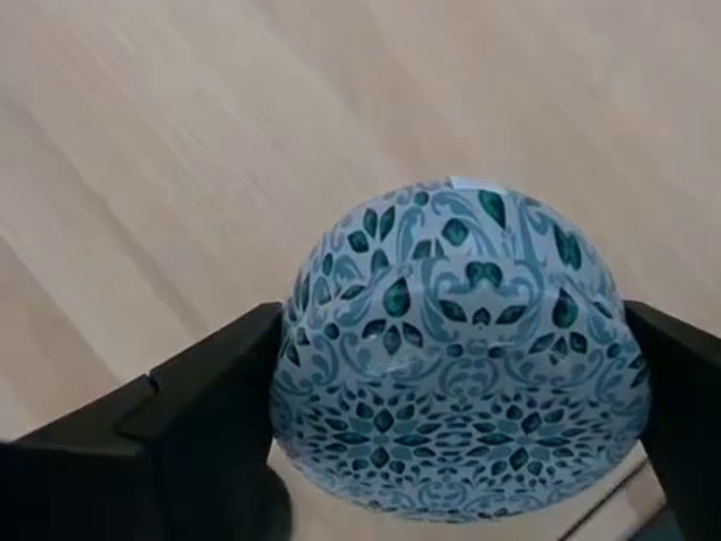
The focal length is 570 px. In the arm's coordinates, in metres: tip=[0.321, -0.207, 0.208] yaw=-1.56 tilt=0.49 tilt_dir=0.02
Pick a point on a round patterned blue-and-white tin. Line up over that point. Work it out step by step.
Round patterned blue-and-white tin: pixel (460, 389)
Going straight down, the gripper lands at: (445, 323)
Offset right in the image ≈ 0.000 m
Offset up in the image ≈ -0.009 m
Image right, in the arm's axes = (cos(yaw), sin(yaw)) = (cos(-1.56), sin(-1.56)) = (0.011, -1.000)
Image up, in the arm's axes = (-sin(yaw), cos(yaw)) = (1.000, 0.011)
Move = offset right * image right + offset up * image up = 0.000 * (0.011, -1.000) + (-0.009) * (1.000, 0.011) = (-0.009, 0.000) m
New position = tip + move = (0.321, -0.207) + (-0.009, 0.000) = (0.312, -0.207) m
Length of the move = sqrt((-0.009)^2 + 0.000^2) = 0.009 m
Lined up before the move (within 0.02 m)? 0.009 < 0.02, so yes
